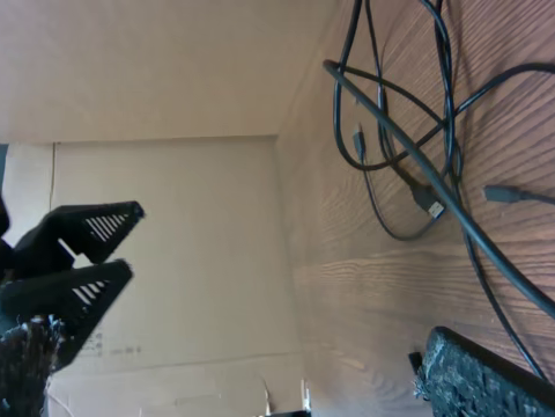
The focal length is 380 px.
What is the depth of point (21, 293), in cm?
22.7
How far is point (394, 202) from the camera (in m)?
0.45
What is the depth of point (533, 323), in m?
0.26
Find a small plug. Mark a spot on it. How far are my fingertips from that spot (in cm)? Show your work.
Where the fingertips would meet: pixel (242, 344), depth ≈ 9.5 cm
Small plug: pixel (498, 192), depth ≈ 27.9 cm
Forward = object depth - fingertip depth = 27.9 - 9.5 = 18.4 cm
Right of the fingertips ≈ 19.2 cm
Down from the fingertips ≈ -4.5 cm
Total distance = √(forward² + right² + down²) = √(18.4² + 19.2² + (-4.5)²) = 27.0 cm
